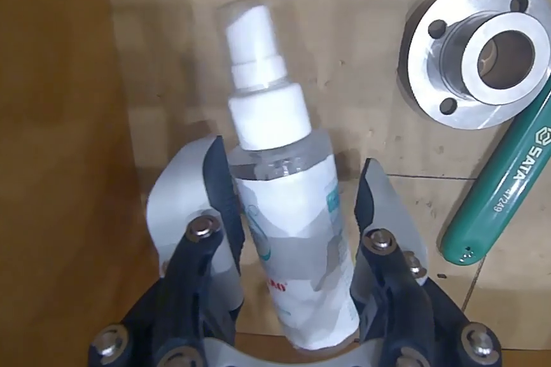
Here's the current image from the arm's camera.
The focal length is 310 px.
### Does the white label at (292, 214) have a width above 5 cm?
A: Yes
B: No
B

### For a robot that picked up the round metal flange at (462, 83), which way would it carry it to reach the white label, left or right in the frame?
A: right
B: left
B

### To be placed on the round metal flange, does the bottle have to go down or up in the frame?
A: up
B: down
A

